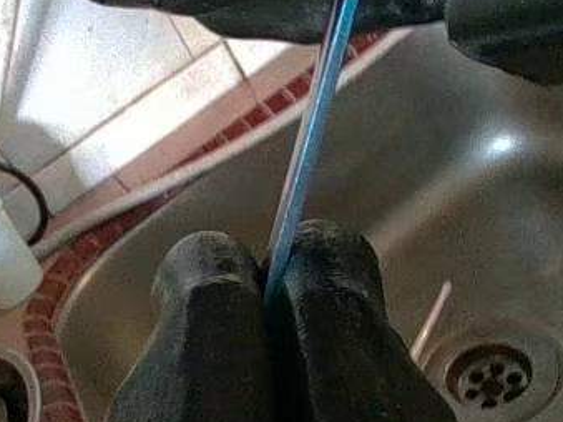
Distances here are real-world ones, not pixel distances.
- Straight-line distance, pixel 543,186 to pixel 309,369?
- Just about 47.1 cm.
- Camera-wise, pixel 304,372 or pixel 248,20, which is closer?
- Pixel 304,372, it seems.
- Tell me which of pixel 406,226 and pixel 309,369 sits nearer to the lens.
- The nearer one is pixel 309,369.
